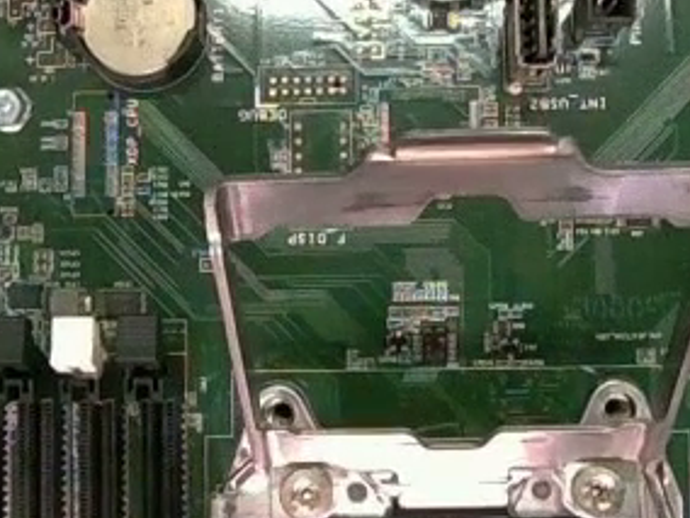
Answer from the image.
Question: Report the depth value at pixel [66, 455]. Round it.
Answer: 16 cm

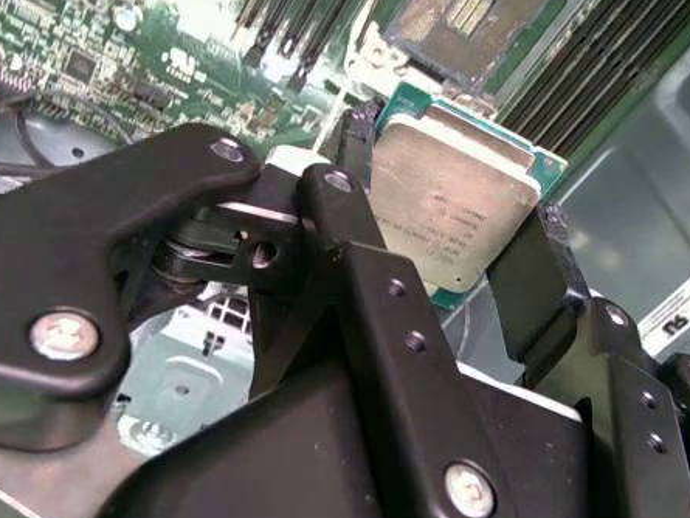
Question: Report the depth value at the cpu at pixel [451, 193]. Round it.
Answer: 14 cm

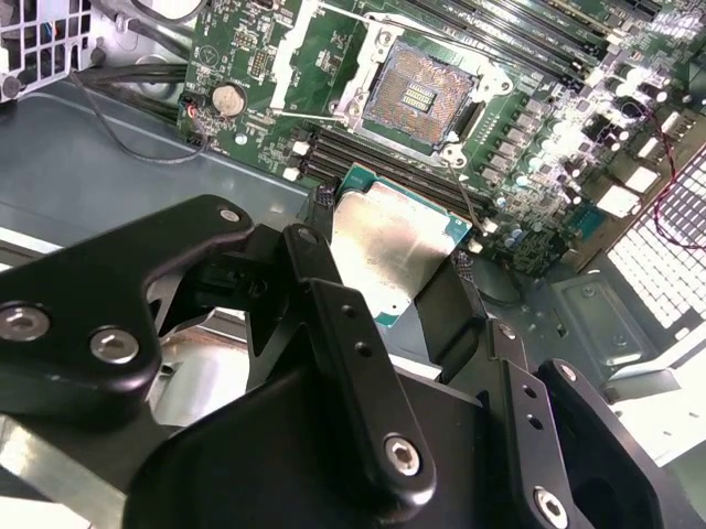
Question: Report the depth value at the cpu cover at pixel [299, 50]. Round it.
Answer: 27 cm

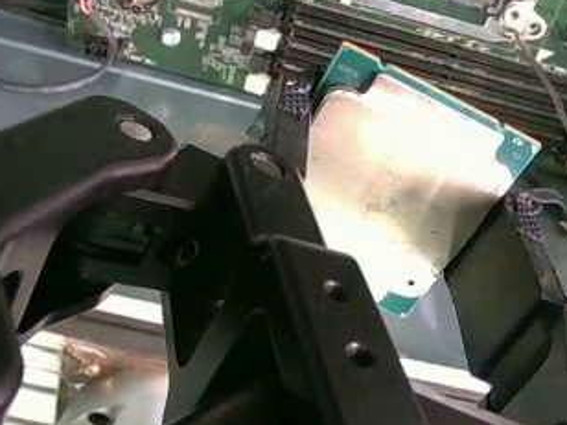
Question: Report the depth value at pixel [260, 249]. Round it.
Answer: 10 cm

